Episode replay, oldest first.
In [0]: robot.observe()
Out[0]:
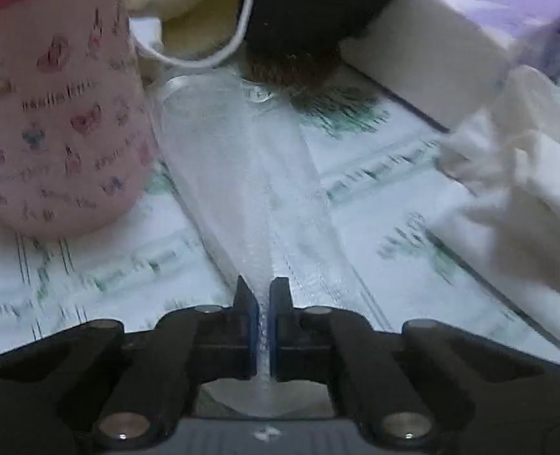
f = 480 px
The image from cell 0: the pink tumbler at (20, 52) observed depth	0.118 meters
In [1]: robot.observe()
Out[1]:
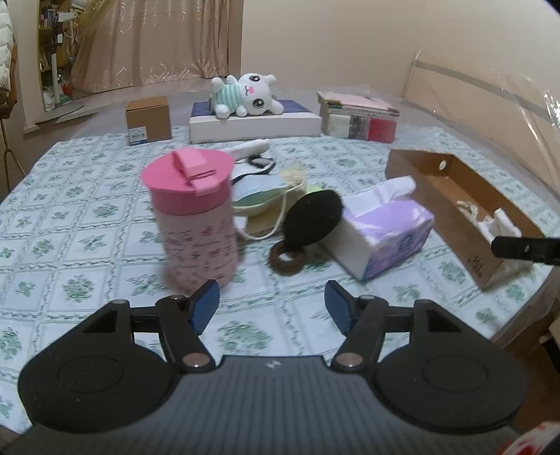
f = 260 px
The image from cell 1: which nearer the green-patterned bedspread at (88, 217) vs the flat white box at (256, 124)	the green-patterned bedspread
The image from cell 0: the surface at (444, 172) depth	0.211 meters
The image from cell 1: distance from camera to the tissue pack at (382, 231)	0.272 meters
